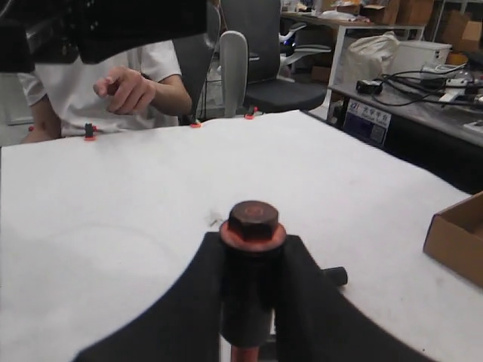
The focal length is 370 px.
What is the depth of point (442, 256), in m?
0.396
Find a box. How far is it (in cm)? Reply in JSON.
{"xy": [453, 243], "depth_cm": 38.3}
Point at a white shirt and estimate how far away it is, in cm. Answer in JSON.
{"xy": [160, 56], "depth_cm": 80.8}
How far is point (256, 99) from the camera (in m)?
1.864
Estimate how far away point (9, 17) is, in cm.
16.5
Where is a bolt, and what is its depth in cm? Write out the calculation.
Position in the image: (253, 219)
Endpoints: (228, 221), (278, 221)
Apparent size = 278 - 228 = 50 px
Real size ≈ 1.5 cm
Distance = focal length × real size / apparent size = 370 × 1.5 / 50 = 11.1 cm
